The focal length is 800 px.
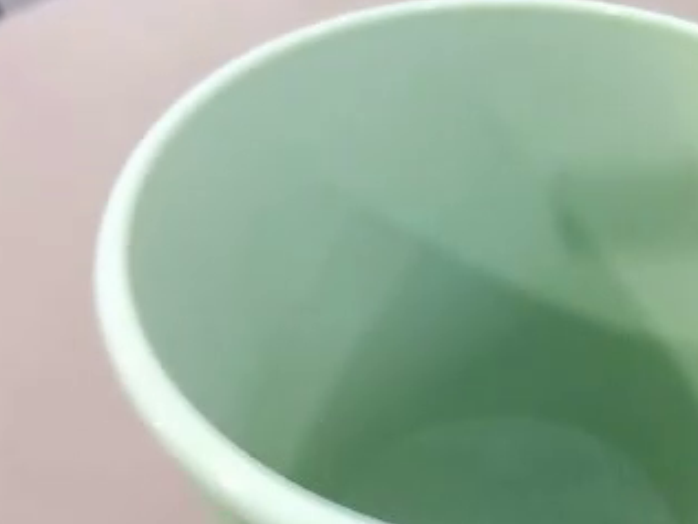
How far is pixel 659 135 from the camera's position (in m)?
0.10

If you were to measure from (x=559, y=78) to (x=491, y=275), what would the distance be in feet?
0.11

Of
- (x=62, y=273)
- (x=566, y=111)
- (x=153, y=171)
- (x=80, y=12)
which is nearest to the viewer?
(x=153, y=171)

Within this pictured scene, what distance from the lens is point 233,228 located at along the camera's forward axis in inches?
3.92

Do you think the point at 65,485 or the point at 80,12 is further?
the point at 80,12

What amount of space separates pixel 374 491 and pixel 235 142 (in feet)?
0.23

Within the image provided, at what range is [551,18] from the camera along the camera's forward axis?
10.5 centimetres

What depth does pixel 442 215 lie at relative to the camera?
11.9 cm

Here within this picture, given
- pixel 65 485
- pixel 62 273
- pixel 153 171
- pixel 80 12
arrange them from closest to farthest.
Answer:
pixel 153 171 → pixel 65 485 → pixel 62 273 → pixel 80 12

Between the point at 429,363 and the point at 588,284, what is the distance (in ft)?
0.10

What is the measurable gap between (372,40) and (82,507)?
0.20 m

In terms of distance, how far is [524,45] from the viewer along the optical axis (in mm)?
107

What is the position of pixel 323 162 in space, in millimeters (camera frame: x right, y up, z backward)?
(-4, 13, -108)

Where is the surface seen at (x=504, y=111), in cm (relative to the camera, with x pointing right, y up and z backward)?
(2.2, 2.1, -11.2)

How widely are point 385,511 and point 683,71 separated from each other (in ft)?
0.28

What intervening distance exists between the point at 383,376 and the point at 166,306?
5.4cm

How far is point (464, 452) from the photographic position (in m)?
0.14

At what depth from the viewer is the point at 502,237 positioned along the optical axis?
0.399ft

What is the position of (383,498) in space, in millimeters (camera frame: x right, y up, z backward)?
(5, -41, -136)

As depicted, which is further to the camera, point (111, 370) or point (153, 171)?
point (111, 370)

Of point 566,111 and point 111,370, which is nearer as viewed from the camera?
point 566,111

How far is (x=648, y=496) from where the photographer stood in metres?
0.13

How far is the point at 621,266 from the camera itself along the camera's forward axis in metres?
0.12
